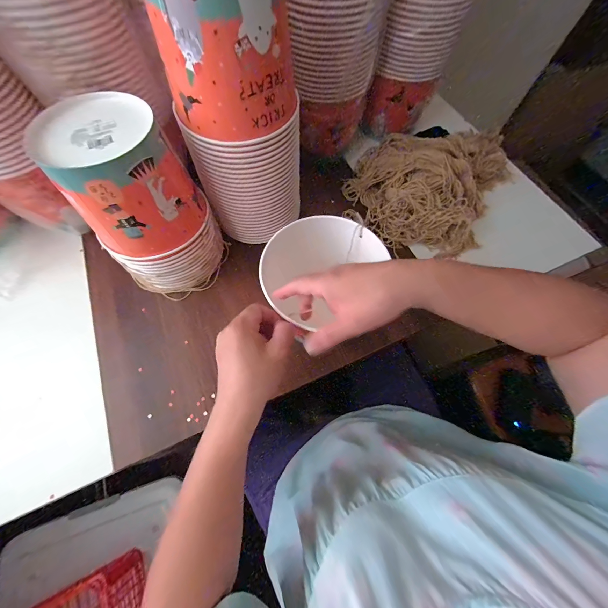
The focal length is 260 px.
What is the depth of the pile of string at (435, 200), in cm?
50.1
